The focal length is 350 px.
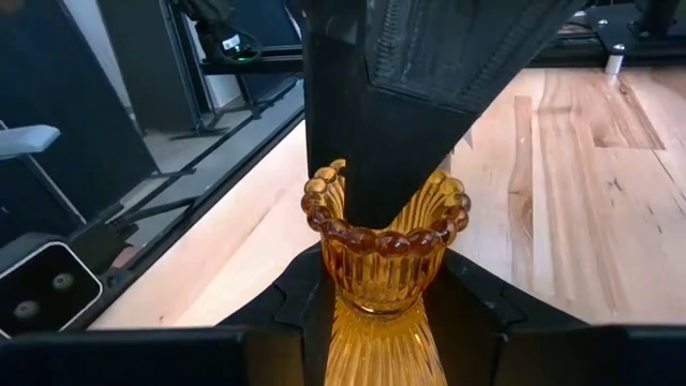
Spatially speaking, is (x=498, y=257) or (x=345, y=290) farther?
(x=498, y=257)

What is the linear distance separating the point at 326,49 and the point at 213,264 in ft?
0.53

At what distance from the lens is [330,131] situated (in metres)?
0.13

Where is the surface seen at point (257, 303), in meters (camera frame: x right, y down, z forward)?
(-0.017, 0.021, 0.065)

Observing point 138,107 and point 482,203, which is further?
point 138,107

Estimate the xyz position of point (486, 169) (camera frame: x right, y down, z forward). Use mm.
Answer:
(105, -18, 267)

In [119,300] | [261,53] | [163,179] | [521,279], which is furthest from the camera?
[163,179]

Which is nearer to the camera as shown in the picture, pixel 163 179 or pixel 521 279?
pixel 521 279

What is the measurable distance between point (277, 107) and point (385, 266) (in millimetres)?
2418

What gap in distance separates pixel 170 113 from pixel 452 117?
98.11 inches

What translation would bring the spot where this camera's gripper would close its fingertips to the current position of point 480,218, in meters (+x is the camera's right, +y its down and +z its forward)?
(0.075, -0.002, 0.116)

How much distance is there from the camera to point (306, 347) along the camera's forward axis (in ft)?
0.20

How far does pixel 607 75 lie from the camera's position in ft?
1.19

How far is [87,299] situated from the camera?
0.19 metres

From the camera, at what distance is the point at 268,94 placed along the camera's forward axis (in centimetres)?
257.5

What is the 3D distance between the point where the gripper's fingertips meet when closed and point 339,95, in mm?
61

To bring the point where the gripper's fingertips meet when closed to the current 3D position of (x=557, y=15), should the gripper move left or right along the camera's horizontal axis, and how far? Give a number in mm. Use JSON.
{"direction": "right", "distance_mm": 35}

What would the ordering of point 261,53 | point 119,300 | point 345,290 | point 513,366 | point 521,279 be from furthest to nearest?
1. point 261,53
2. point 119,300
3. point 521,279
4. point 345,290
5. point 513,366

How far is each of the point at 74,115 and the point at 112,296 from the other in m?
1.72

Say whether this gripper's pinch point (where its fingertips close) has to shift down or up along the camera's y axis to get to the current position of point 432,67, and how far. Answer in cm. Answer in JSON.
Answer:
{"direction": "up", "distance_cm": 4.6}

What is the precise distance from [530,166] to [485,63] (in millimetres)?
213

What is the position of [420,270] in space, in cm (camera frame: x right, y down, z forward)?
(1.7, 1.8, 8.2)

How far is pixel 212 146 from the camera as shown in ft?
6.82

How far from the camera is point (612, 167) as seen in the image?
0.25 metres

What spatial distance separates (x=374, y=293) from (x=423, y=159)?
36 millimetres

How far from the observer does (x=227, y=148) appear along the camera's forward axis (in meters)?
2.04

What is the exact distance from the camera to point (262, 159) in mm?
326
